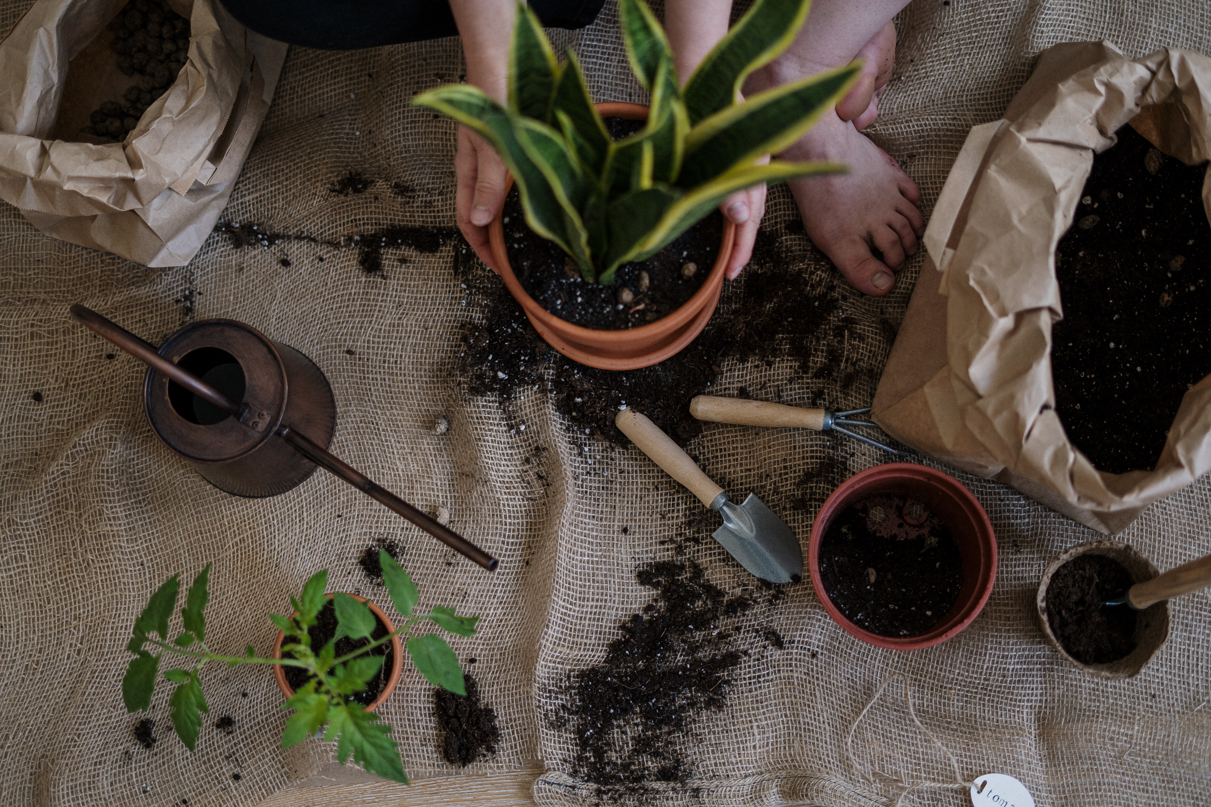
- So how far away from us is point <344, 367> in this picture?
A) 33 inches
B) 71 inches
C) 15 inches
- A)
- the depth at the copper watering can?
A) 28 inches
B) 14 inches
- A)
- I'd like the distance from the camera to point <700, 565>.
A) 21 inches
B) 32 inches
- B)
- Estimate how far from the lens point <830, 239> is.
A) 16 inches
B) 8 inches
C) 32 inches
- C)
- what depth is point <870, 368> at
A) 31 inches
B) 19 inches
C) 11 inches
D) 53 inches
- A)
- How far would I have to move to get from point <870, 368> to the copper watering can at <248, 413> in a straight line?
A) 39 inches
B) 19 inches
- B)
